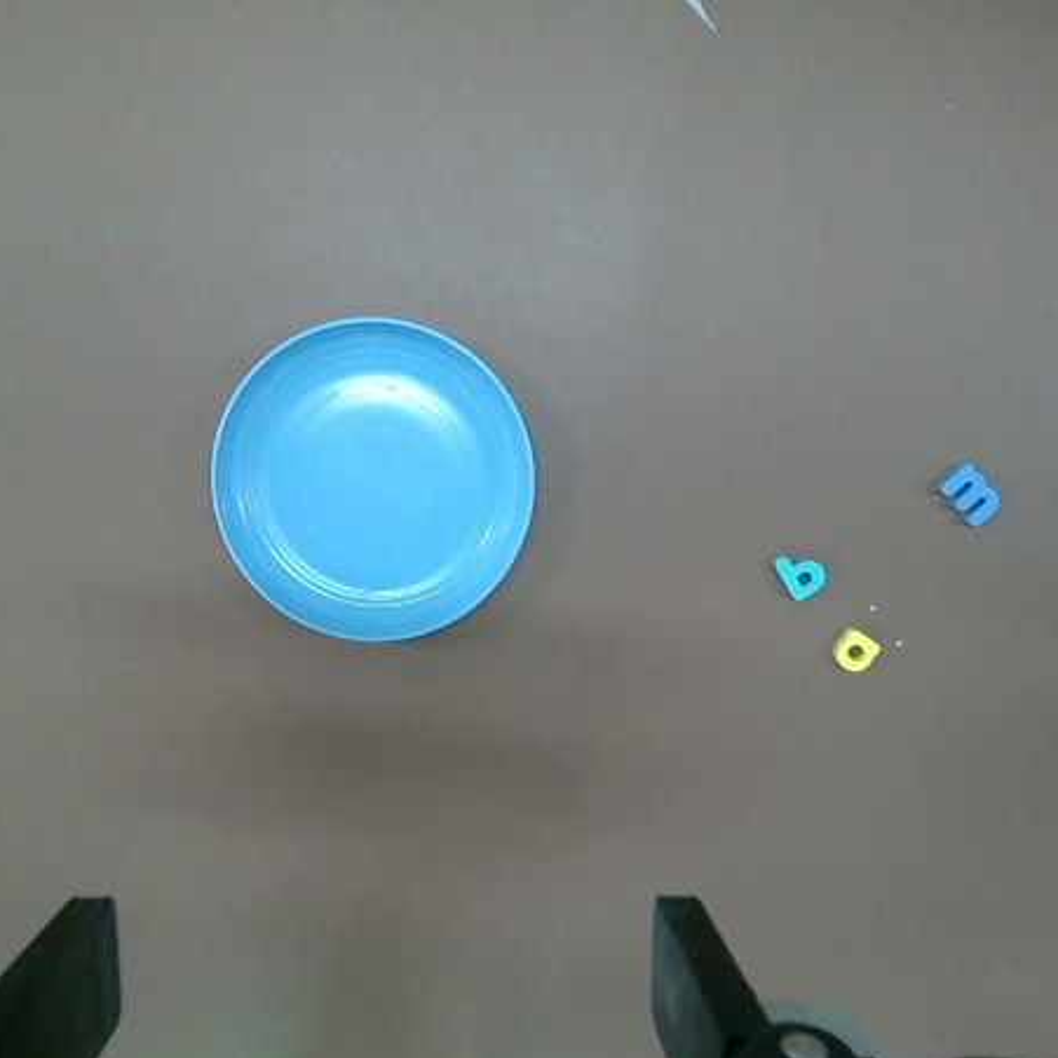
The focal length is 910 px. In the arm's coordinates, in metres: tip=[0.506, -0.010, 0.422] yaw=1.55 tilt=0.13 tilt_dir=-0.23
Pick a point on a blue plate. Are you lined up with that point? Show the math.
Blue plate: at (374, 451)
Going straight down, the gripper lands at: (447, 526)
Offset right in the image ~ -0.046 m
Offset up in the image ~ 0.048 m
Image right, in the arm's axes = (cos(yaw), sin(yaw)) = (cos(1.55), sin(1.55)) = (0.021, 1.000)
Image up, in the arm's axes = (-sin(yaw), cos(yaw)) = (-1.000, 0.021)
Move = offset right * image right + offset up * image up = -0.046 * (0.021, 1.000) + 0.048 * (-1.000, 0.021) = (-0.049, -0.045) m
Goal = tip + move = (0.506, -0.010) + (-0.049, -0.045) = (0.457, -0.055) m
Length of the move = sqrt((-0.049)**2 + (-0.045)**2) = 0.067 m
Lined up (within 0.02 m)? 0.067 >= 0.02, so no
